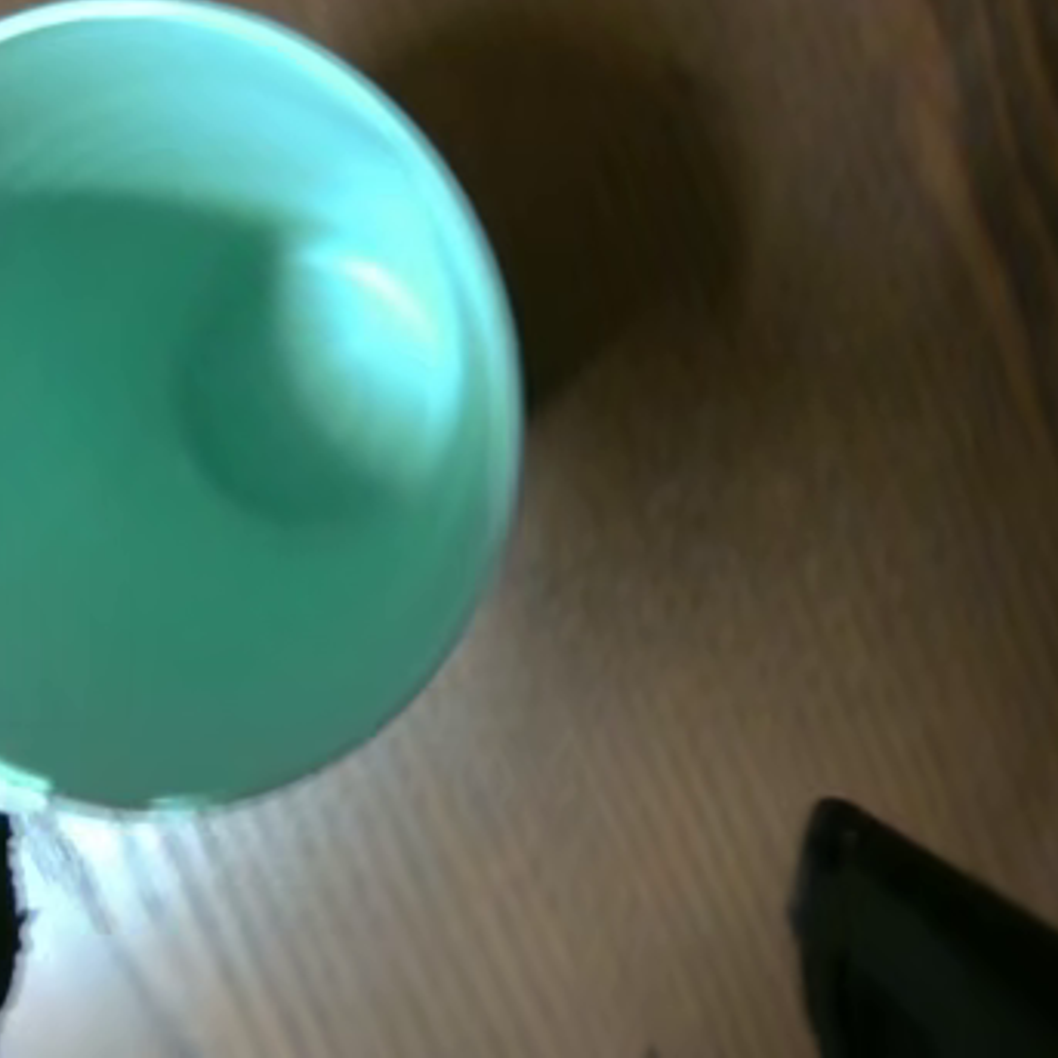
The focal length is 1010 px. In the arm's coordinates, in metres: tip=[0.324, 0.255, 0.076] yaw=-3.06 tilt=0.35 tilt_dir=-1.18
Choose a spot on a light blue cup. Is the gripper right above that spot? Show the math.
Light blue cup: pixel (140, 380)
Going straight down, the gripper lands at: (429, 633)
Gap right in the picture ~ -0.045 m
Gap up in the picture ~ 0.045 m
Picture right, in the arm's axes = (cos(yaw), sin(yaw)) = (cos(-3.06), sin(-3.06)) = (-0.997, -0.082)
Picture up, in the arm's axes = (-sin(yaw), cos(yaw)) = (0.082, -0.997)
Move = gap right * picture right + gap up * picture up = -0.045 * (-0.997, -0.082) + 0.045 * (0.082, -0.997) = (0.049, -0.041) m
Target = tip + move = (0.324, 0.255) + (0.049, -0.041) = (0.373, 0.214) m
Distance to move = sqrt(0.049**2 + (-0.041)**2) = 0.064 m
Lined up (within 0.02 m)? 0.064 >= 0.02, so no
